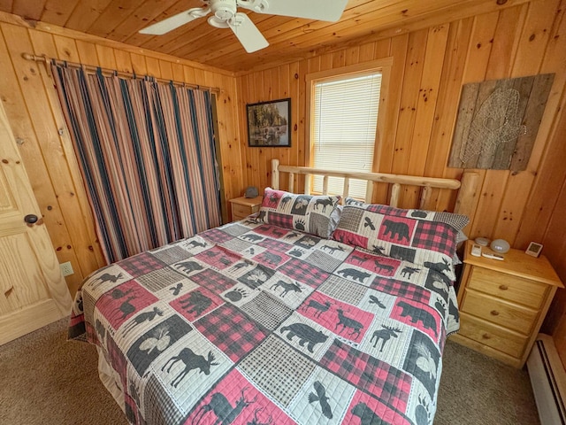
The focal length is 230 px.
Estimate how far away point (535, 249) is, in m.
1.553
